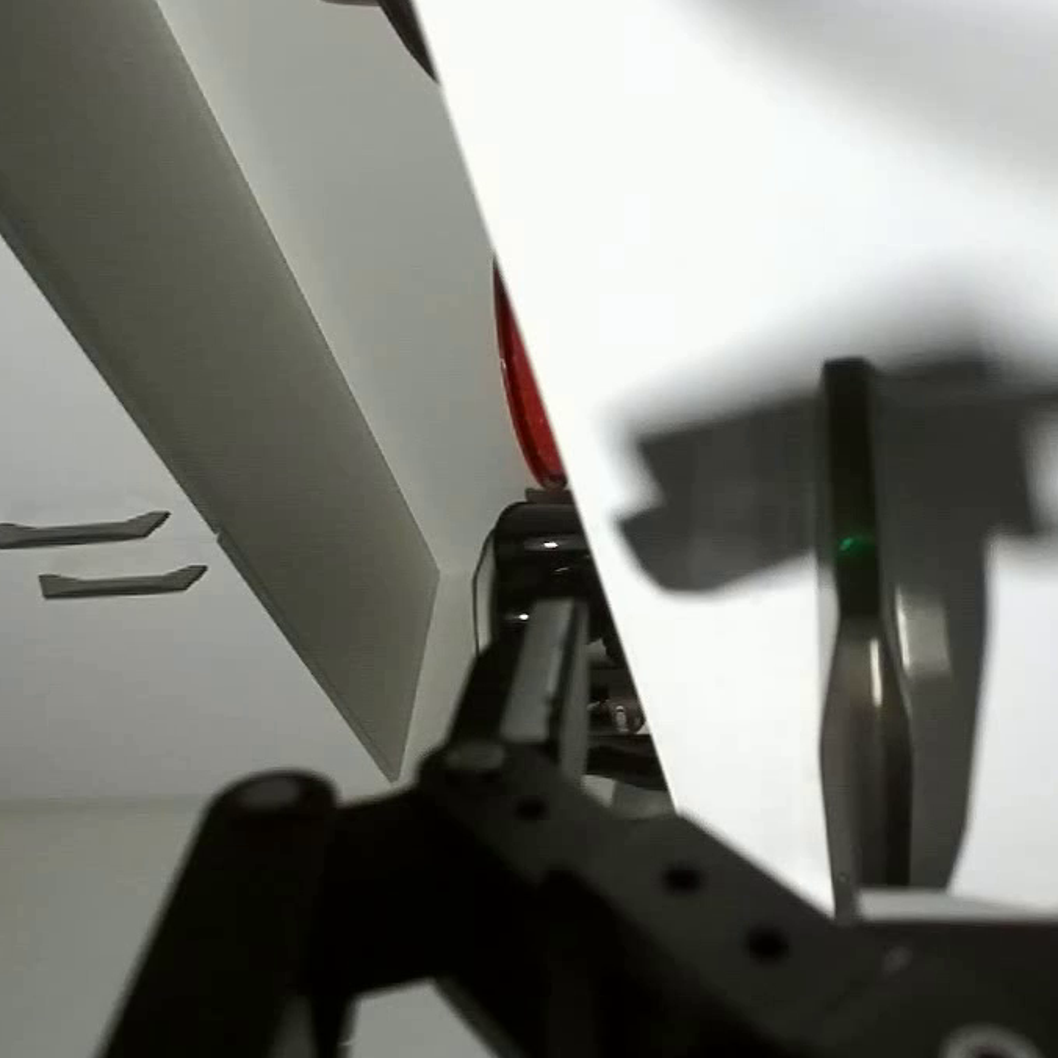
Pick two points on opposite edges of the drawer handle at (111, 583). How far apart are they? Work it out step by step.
True size ≈ 15.5 cm
Edges: (42, 588), (201, 577)
Size in the image = √((201 - 42)² + (588 - 577)²) = 159 px
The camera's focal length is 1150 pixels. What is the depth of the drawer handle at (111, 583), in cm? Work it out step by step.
Depth = focal length · true size / size in the image = 1150 · 15.5 / 159 = 112.1 cm
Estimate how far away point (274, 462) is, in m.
1.130
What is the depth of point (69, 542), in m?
1.041
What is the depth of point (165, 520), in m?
1.025
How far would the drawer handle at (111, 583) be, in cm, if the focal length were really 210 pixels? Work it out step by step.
Depth = focal length · true size / size in the image = 210 · 15.5 / 159 = 20.5 cm
